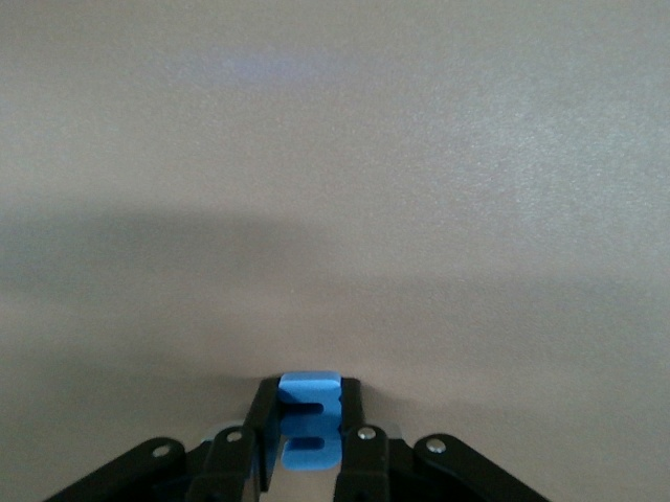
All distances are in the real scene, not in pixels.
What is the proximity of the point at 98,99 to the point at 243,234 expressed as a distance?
7.2 centimetres

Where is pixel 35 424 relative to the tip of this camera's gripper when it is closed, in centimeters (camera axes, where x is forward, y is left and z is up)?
(0.1, 11.3, -1.1)

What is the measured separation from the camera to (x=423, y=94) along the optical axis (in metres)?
0.145

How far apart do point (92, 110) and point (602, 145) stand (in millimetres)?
187

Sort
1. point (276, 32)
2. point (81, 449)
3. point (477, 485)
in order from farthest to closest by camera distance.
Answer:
1. point (81, 449)
2. point (276, 32)
3. point (477, 485)

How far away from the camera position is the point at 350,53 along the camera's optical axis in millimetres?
144

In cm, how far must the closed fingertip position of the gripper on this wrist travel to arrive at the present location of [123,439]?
7.9

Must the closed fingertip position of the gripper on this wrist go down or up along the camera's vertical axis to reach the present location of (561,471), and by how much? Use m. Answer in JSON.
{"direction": "down", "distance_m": 0.029}

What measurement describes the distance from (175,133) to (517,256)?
0.444 feet

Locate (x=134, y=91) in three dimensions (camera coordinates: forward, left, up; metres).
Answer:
(0.147, 0.074, 0.059)

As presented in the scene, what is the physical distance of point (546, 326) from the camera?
0.154 metres

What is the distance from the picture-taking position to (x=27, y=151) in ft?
0.495

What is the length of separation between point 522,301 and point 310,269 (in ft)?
0.268

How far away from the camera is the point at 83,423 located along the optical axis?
0.164 meters

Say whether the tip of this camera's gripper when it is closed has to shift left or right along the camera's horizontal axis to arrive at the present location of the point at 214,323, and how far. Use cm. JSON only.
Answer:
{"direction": "left", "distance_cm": 3.7}

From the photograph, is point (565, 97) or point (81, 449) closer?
point (565, 97)

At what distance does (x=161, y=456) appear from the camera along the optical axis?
10.5 cm

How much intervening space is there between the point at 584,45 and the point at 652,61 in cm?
2.5

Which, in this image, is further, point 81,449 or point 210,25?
point 81,449

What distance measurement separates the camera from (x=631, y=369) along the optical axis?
15.6 cm

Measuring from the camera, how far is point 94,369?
6.36 inches

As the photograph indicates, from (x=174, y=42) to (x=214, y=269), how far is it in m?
0.084

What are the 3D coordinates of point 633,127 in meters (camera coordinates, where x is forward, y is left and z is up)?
(0.144, -0.107, 0.045)

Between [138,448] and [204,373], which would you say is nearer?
[138,448]

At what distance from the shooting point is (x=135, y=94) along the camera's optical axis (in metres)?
0.147

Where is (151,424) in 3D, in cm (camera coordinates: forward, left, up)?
(16.4, 7.6, -7.0)

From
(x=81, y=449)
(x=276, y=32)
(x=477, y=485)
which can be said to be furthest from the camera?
(x=81, y=449)
